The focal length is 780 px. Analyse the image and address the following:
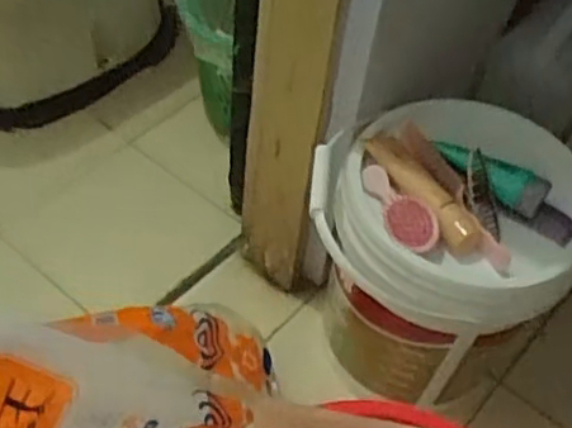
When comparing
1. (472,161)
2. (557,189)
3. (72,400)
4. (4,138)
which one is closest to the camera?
(72,400)

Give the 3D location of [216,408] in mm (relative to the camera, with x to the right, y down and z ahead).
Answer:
(-84, 236, 937)

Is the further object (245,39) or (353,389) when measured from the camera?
(353,389)

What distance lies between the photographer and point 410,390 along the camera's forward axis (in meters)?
1.082

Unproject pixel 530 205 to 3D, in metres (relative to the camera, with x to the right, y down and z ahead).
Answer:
(0.284, -0.010, 0.914)

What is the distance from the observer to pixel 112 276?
4.541 ft

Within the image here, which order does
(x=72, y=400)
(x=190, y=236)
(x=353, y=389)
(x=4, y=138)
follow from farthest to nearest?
(x=4, y=138)
(x=190, y=236)
(x=353, y=389)
(x=72, y=400)

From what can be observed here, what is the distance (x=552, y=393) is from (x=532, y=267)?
617mm

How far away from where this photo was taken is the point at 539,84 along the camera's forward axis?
51.76 inches

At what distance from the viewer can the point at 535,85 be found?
1.318 meters

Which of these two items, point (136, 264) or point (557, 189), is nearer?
point (557, 189)

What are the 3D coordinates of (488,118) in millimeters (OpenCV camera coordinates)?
(265, -125, 1027)

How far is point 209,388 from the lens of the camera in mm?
941

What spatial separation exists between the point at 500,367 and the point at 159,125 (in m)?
0.781

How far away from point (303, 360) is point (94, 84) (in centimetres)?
77.6

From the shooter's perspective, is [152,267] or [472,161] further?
[152,267]

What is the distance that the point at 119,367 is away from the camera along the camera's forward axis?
855 millimetres

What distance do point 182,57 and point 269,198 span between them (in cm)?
64.8

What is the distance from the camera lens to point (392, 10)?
3.636 ft

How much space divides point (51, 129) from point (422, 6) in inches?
30.95

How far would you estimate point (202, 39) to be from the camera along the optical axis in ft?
4.488

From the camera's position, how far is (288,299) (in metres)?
1.282

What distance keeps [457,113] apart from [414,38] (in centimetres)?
21.8
